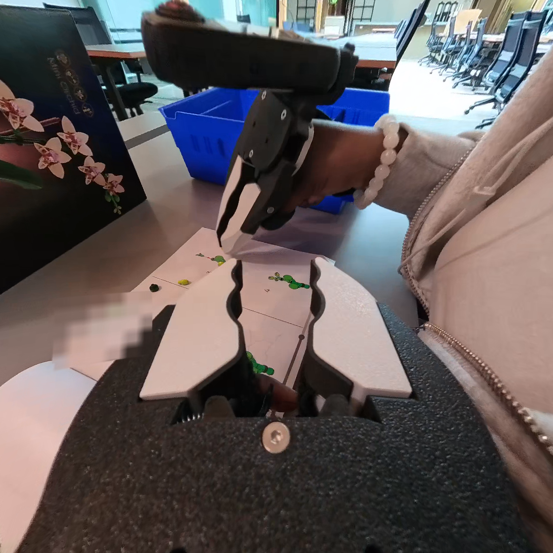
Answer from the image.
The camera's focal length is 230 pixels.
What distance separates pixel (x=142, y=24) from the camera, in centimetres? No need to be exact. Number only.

11

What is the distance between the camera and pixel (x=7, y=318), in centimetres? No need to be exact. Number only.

21

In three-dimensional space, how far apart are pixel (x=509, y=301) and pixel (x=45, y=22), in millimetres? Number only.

409

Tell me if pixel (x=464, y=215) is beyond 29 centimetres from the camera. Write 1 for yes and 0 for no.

0

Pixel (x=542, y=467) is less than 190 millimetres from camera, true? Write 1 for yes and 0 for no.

1

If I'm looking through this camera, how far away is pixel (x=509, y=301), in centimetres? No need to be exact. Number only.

12

